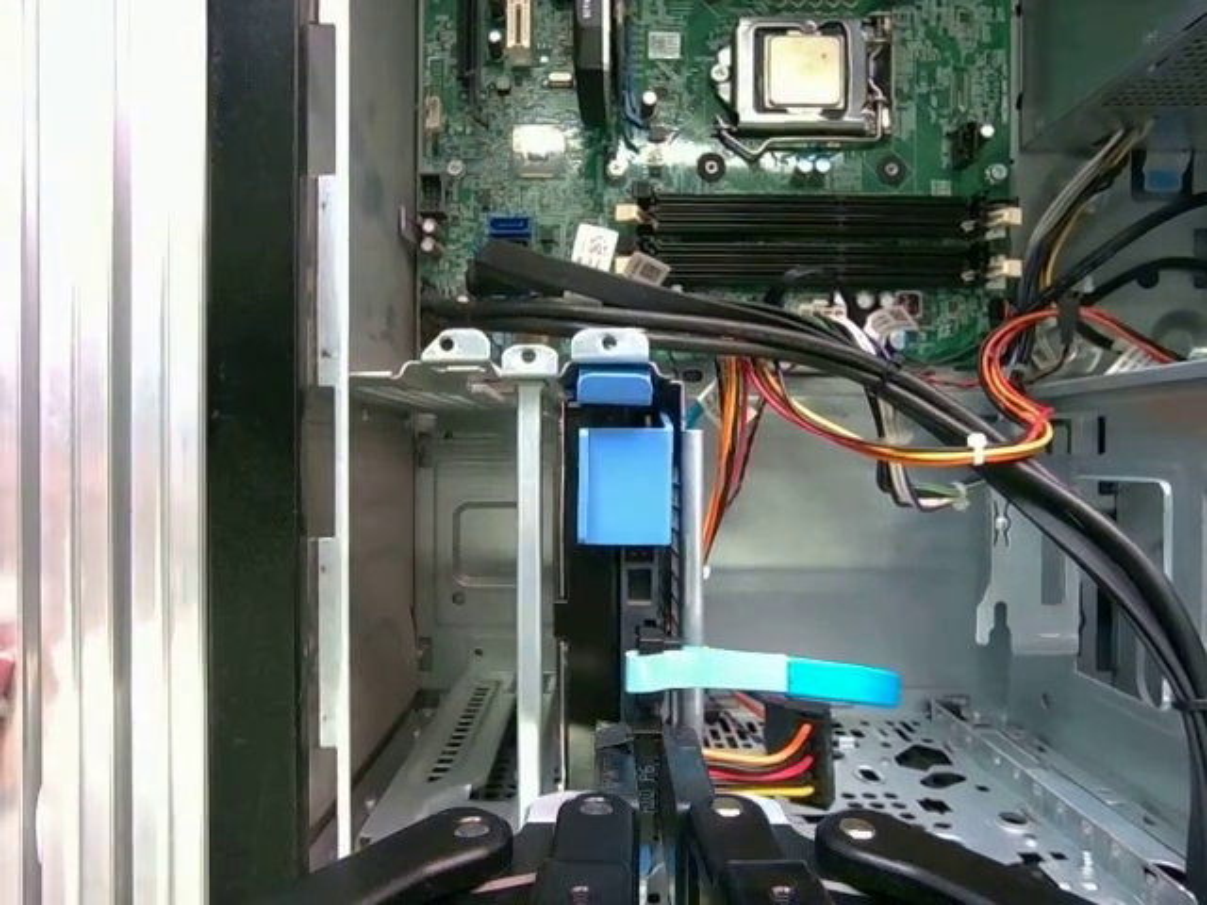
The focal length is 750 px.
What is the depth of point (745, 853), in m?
0.096
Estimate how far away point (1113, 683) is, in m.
0.261
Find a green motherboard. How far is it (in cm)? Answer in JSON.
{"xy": [510, 149], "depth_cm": 30.7}
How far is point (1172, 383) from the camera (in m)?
0.222
